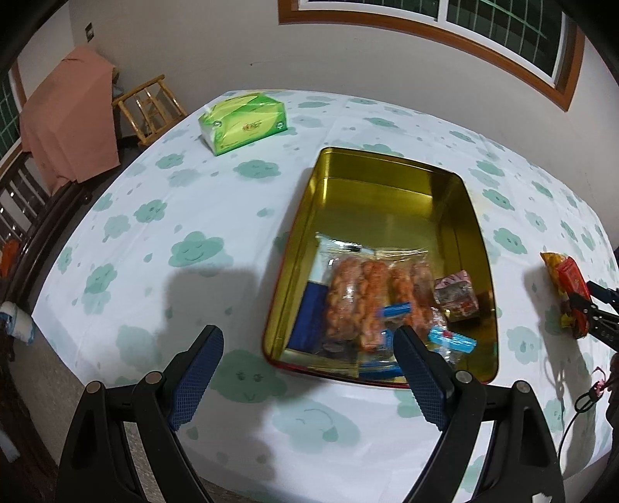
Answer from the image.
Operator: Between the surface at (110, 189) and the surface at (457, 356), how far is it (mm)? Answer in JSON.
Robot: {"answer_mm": 566}
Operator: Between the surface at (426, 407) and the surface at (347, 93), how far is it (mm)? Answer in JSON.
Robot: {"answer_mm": 1282}
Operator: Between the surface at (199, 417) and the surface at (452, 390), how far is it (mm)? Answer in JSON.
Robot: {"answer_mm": 187}
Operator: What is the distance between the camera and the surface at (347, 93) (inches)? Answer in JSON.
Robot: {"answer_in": 37.9}
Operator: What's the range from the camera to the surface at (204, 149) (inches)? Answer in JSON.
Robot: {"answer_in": 14.0}
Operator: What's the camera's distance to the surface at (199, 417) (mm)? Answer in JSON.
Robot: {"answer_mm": 153}
